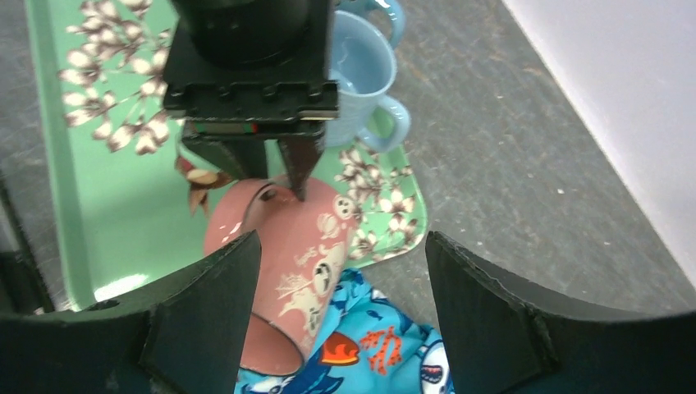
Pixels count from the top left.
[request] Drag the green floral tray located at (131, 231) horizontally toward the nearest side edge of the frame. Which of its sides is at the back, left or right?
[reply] Right.
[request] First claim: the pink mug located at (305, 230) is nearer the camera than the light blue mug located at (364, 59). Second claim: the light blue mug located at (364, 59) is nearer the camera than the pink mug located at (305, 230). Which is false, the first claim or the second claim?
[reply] The second claim.
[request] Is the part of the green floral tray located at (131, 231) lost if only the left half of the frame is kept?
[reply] No.
